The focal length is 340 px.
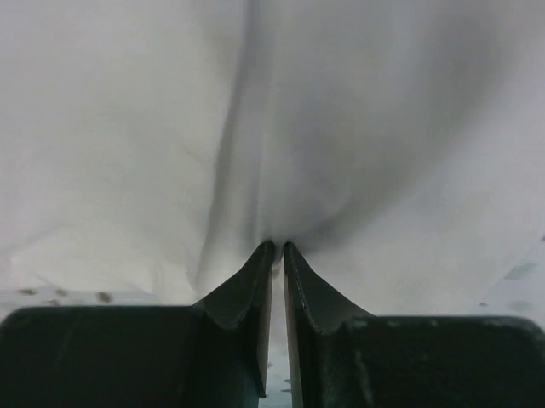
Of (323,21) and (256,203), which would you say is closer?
(323,21)

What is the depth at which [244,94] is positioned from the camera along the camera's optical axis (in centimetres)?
11.9

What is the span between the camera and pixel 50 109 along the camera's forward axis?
0.12 metres

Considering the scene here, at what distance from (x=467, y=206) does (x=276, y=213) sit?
0.08 m

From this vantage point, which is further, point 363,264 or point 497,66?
point 363,264

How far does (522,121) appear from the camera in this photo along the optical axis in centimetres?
11.6

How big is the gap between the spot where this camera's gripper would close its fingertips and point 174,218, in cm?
4.9

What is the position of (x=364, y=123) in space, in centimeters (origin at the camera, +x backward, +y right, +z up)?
(-12.4, 3.2, 3.2)

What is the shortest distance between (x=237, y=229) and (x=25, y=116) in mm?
93

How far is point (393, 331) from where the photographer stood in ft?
0.11

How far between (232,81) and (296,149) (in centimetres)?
3.5

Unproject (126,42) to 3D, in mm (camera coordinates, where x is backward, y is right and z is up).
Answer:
(-110, -51, 56)

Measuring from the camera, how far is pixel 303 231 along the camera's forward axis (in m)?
0.15

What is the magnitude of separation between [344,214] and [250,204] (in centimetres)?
4.2

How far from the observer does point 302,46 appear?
0.11 m

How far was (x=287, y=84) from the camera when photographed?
11.6cm

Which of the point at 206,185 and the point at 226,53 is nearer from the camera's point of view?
the point at 226,53

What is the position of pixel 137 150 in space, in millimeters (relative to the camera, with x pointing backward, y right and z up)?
(-135, -58, 24)

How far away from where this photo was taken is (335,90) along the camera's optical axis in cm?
11.7

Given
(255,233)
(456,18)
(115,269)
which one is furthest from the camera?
(115,269)

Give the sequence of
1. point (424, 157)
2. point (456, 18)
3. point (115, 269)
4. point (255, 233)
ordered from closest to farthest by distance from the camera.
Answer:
point (456, 18) → point (424, 157) → point (255, 233) → point (115, 269)

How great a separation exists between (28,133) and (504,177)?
7.32 inches

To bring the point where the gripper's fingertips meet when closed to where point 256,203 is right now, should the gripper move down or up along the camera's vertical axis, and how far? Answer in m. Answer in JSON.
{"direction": "up", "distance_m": 0.020}

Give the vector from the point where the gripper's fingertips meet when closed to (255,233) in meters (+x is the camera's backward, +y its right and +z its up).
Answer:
(-0.006, -0.010, 0.007)

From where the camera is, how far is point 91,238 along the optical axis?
6.38 inches

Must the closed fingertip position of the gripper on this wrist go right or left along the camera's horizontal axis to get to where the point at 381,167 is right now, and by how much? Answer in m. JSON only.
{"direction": "right", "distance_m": 0.042}

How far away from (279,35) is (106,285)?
15.7 cm
